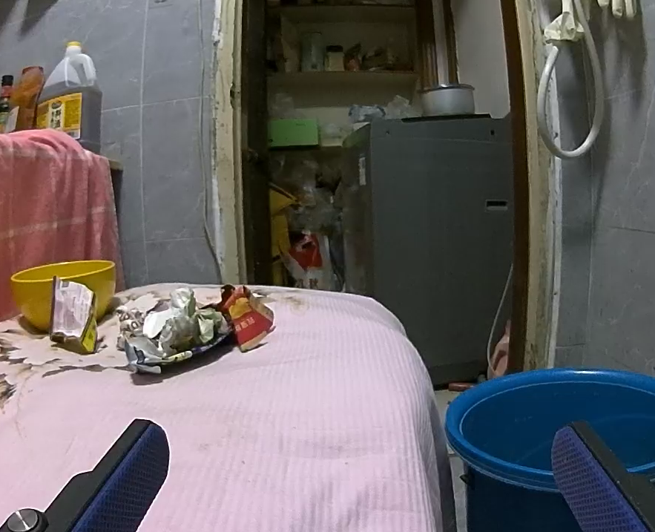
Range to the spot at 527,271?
Somewhere near 103cm.
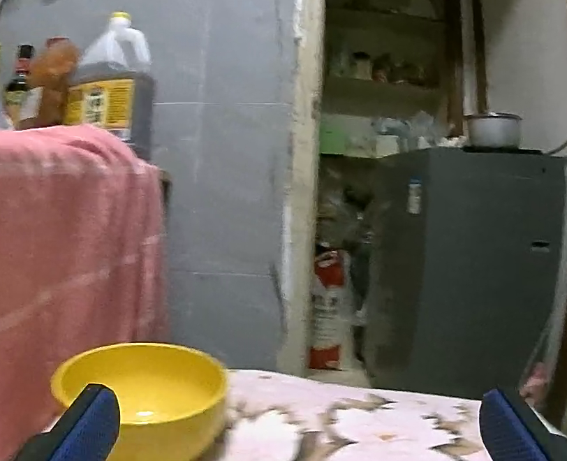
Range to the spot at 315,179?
Somewhere near 76cm.
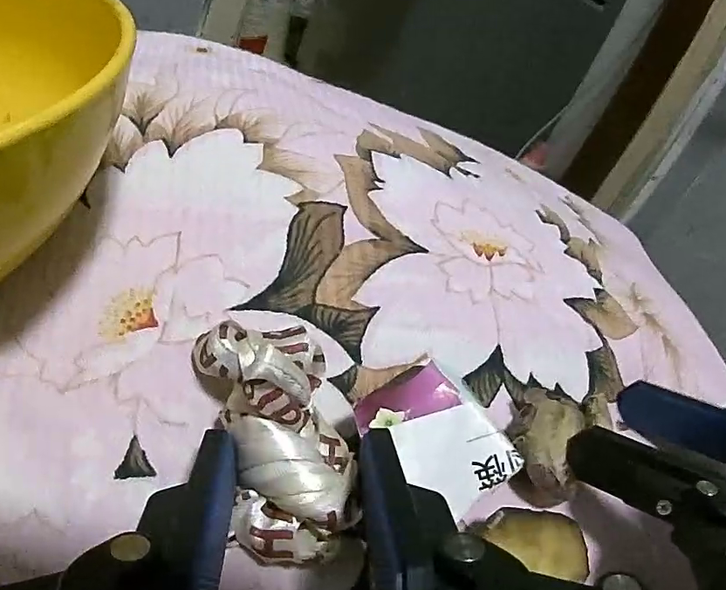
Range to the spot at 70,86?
Somewhere near 14cm.
